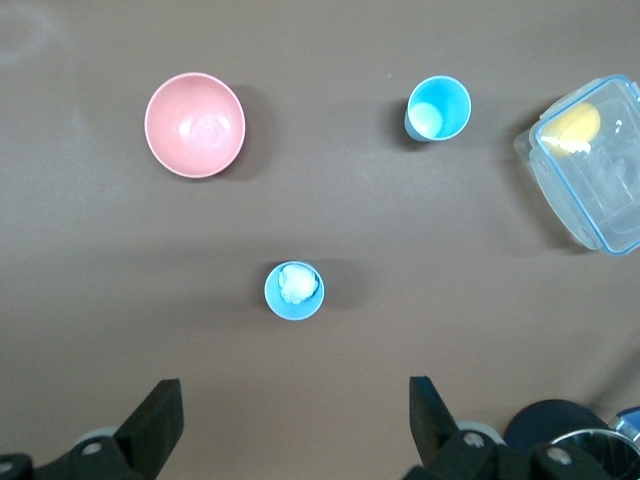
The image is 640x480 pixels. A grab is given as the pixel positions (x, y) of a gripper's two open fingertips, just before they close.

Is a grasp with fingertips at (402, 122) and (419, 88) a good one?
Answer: No

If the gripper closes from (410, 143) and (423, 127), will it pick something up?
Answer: Yes

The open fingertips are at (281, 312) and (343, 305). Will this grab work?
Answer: No

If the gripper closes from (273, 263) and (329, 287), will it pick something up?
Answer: Yes

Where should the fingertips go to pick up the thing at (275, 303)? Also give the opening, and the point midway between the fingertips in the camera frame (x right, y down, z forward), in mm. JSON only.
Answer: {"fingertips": [[265, 304], [328, 300]], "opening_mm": 89, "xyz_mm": [-36, 87, 550]}

